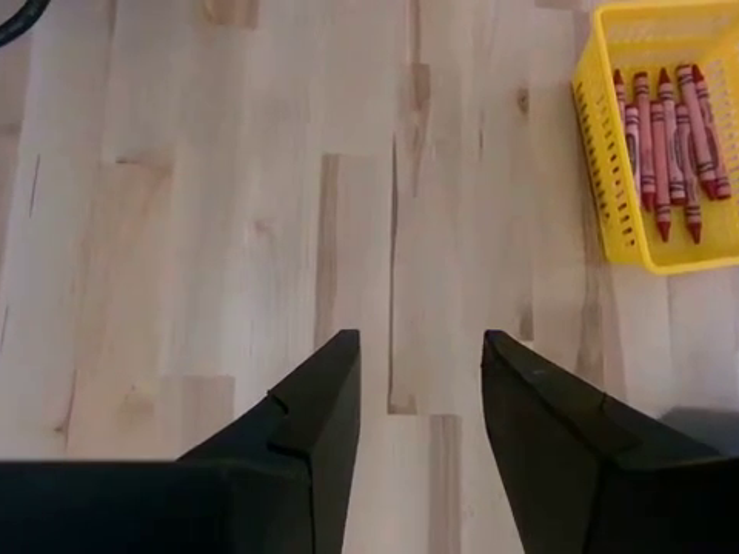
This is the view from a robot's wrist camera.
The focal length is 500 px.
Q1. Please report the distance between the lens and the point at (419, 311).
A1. ~29.7 cm

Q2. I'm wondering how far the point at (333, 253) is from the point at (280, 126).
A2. ~8.5 cm

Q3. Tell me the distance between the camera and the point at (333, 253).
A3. ~29.9 cm

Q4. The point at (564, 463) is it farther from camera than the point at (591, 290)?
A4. No

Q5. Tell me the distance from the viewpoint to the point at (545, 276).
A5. ~30.4 cm

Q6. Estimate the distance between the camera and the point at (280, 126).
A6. ~30.7 cm

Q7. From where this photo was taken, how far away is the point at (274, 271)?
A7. ~29.5 cm

